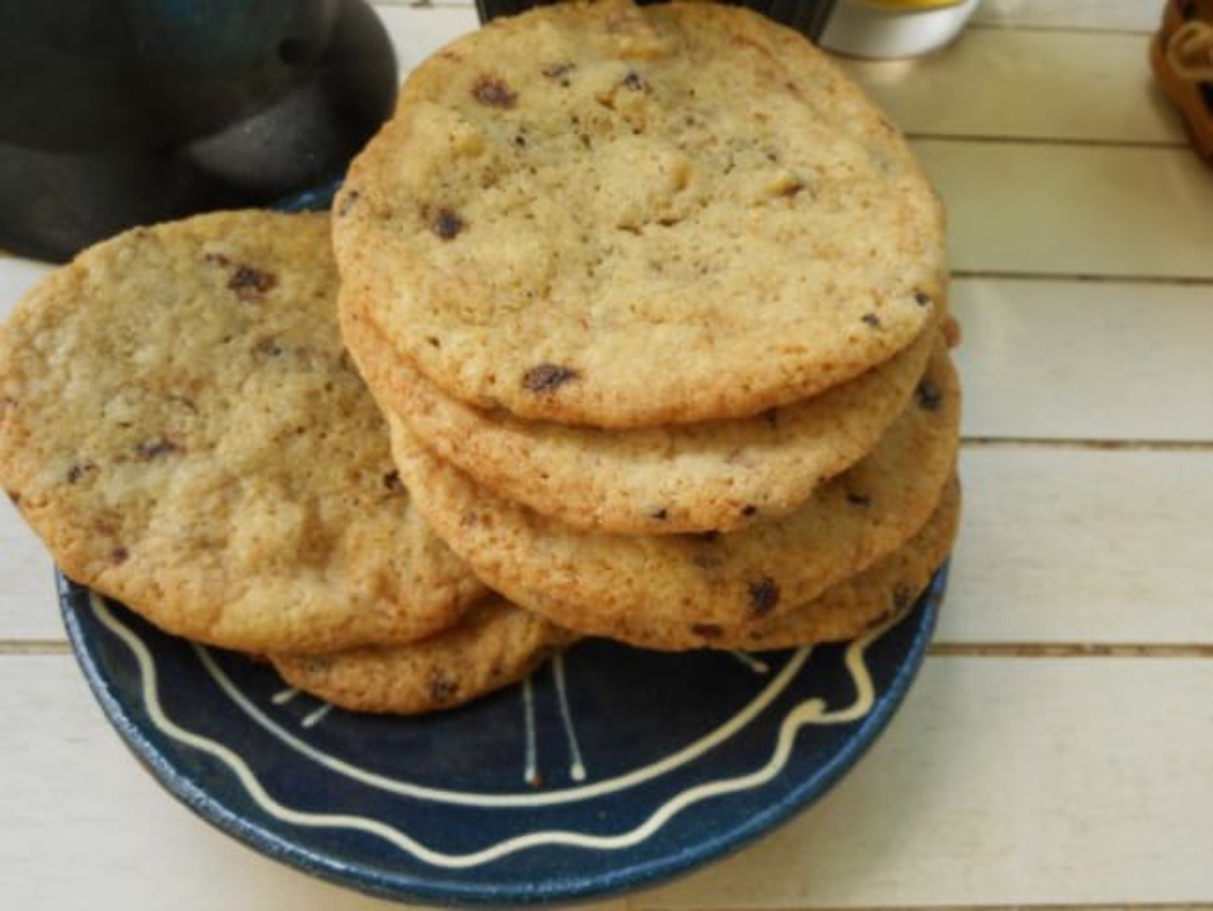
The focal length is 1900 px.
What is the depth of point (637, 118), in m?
0.335
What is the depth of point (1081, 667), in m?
0.361
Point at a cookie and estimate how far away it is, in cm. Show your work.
Pixel: (650, 456)
Opposite edges: (381, 400), (874, 445)
Size in pixels = √((874 - 381)² + (445 - 400)²) = 495 px
Actual size ≈ 7.8 cm
Distance = focal length × actual size / size in pixels = 1900 × 7.8 / 495 = 29.9 cm
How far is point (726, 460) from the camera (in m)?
0.300
